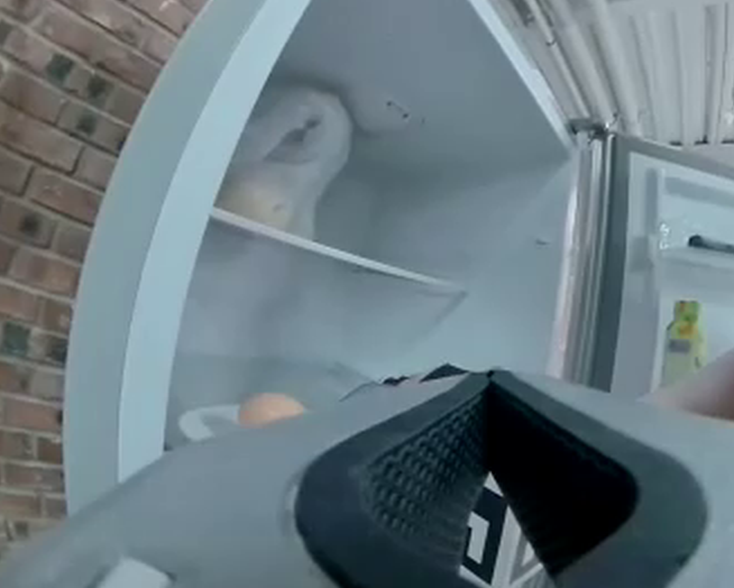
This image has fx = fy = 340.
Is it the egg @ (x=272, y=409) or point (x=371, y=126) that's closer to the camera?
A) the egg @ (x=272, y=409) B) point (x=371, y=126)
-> A
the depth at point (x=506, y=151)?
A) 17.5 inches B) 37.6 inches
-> A
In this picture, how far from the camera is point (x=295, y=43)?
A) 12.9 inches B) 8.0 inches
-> A
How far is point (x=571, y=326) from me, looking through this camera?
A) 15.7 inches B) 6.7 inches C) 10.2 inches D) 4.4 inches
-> A
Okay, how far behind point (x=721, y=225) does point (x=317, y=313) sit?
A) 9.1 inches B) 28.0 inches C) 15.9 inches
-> C
